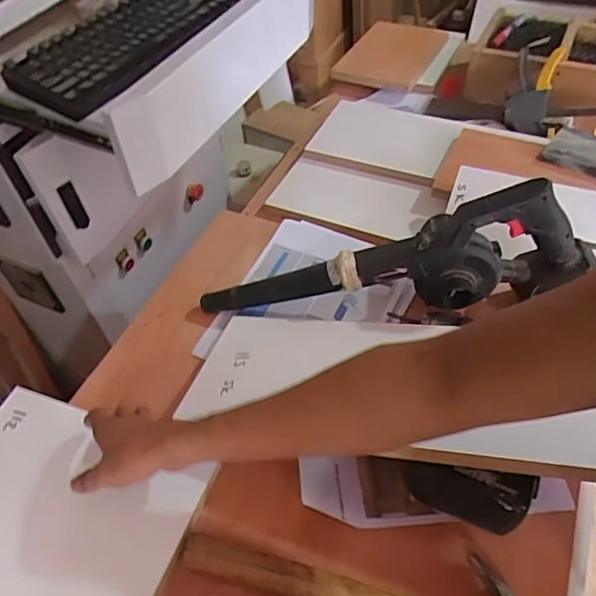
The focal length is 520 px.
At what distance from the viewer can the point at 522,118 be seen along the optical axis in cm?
94.6

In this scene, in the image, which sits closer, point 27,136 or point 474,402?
point 474,402

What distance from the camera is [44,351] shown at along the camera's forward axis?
4.202 ft

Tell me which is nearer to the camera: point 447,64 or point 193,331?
point 193,331

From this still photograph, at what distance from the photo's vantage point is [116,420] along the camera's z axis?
524mm

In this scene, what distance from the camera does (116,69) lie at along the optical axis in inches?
26.00

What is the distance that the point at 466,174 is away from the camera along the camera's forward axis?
2.572 feet

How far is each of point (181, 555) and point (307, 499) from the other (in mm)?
136

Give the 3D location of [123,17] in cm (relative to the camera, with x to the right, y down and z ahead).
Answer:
(-23.6, -37.9, 71.2)

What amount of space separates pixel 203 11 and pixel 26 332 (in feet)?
2.691

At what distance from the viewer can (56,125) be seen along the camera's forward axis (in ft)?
2.201

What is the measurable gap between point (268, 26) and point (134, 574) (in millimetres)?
823

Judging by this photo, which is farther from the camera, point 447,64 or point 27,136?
point 447,64

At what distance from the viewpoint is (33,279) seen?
985 mm

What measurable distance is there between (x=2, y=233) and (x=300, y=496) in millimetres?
694

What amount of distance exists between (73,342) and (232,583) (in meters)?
0.774

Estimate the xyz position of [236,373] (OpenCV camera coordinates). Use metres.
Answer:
(-0.072, 0.089, 0.611)

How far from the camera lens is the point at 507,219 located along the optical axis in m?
0.577

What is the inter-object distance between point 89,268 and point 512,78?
0.851 metres

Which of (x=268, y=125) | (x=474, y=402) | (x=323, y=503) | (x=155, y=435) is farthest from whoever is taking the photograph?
(x=268, y=125)

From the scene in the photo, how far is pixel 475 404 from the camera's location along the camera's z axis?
0.371 metres

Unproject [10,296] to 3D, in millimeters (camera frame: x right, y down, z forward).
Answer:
(-627, -2, 1131)

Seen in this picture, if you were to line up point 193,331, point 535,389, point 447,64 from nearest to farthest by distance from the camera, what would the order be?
point 535,389
point 193,331
point 447,64
